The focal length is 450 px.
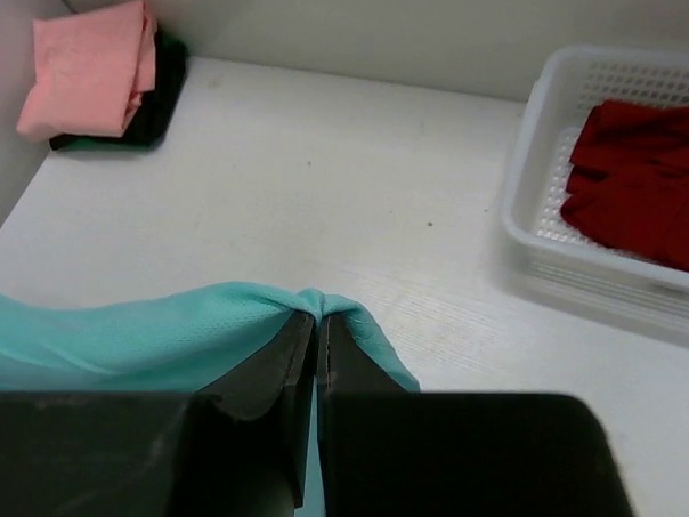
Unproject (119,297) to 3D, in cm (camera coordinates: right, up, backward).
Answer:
(-33.1, -5.7, -64.6)

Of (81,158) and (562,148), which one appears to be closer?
(562,148)

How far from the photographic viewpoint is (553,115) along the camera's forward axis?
565 millimetres

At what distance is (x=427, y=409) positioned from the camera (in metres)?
0.035

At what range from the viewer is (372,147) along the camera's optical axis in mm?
652

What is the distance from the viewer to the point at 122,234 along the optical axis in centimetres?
69.0

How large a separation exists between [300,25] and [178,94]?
0.856ft

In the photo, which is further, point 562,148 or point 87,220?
point 87,220

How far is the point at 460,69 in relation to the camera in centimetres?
63.6

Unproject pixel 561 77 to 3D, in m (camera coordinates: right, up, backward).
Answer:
(0.265, 0.222, -0.551)

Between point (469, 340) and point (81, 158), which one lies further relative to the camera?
point (81, 158)

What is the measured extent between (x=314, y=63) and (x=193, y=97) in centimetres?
22.0

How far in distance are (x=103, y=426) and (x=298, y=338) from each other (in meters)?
0.081

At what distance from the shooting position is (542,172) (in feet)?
1.836

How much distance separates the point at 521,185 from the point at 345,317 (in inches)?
16.24

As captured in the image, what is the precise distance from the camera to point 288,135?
0.694 m

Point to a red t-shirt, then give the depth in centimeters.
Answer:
(640, 177), 51.3 centimeters

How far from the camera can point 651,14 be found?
481 mm

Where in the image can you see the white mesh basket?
(520, 207)
